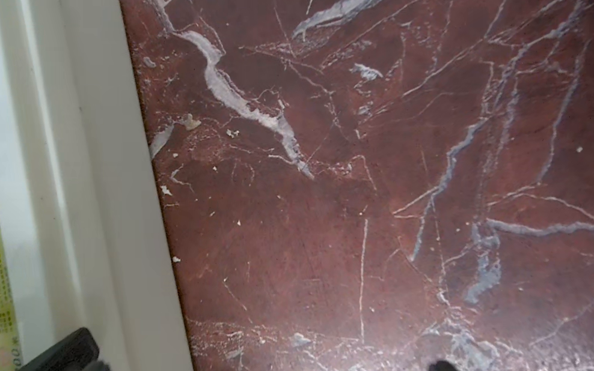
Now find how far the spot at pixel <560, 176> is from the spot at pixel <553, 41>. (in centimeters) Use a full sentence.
The vector from the spot at pixel <553, 41> to the spot at pixel <560, 176> has a length of 6cm.

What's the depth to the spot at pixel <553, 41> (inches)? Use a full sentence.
In camera coordinates, the spot at pixel <553, 41> has a depth of 7in.

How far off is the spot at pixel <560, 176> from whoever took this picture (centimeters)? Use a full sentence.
Looking through the camera, the spot at pixel <560, 176> is about 19cm away.

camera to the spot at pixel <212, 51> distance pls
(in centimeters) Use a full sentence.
In camera coordinates, the spot at pixel <212, 51> has a depth of 23cm.

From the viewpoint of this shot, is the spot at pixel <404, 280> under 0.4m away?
Yep

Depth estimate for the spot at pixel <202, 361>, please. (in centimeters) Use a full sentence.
The distance between the lens and the spot at pixel <202, 361> is 25cm.

